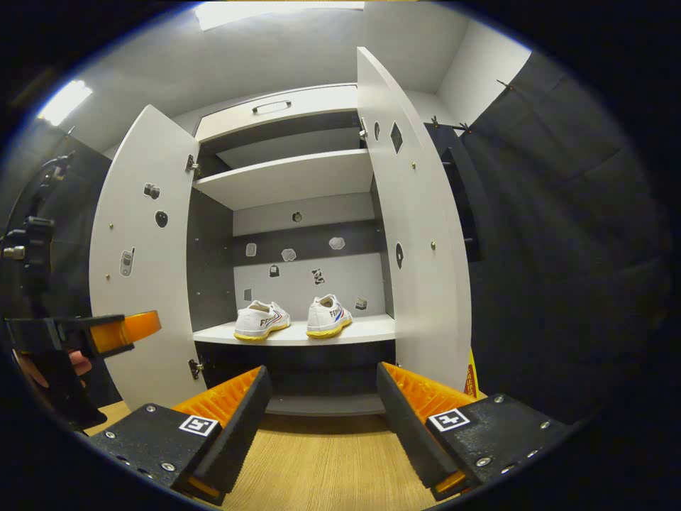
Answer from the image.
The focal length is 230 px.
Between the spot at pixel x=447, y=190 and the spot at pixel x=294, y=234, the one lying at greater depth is the spot at pixel x=294, y=234.
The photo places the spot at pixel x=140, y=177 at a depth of 294 mm.
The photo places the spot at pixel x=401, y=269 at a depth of 342 mm.
